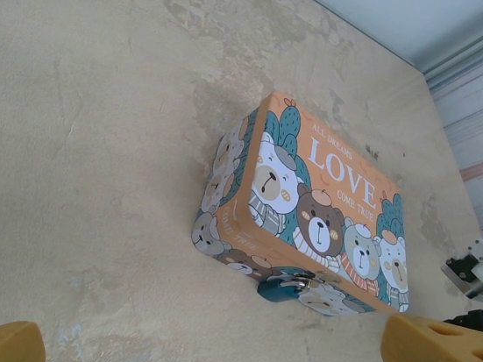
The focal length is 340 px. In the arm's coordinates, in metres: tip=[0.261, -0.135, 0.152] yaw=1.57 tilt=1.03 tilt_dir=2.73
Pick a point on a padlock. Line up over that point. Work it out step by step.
Padlock: at (284, 284)
Going straight down, the gripper lands at: (75, 352)
Offset right in the image ~ 0.142 m
Offset up in the image ~ 0.053 m
Image right, in the arm's axes = (cos(yaw), sin(yaw)) = (cos(1.57), sin(1.57)) = (0.001, 1.000)
Image up, in the arm's axes = (-sin(yaw), cos(yaw)) = (-1.000, 0.001)
Move = offset right * image right + offset up * image up = 0.142 * (0.001, 1.000) + 0.053 * (-1.000, 0.001) = (-0.053, 0.142) m
Target = tip + move = (0.261, -0.135) + (-0.053, 0.142) = (0.208, 0.007) m
Length of the move = sqrt((-0.053)**2 + 0.142**2) = 0.152 m
Already lined up (within 0.02 m)? 0.152 >= 0.02, so no
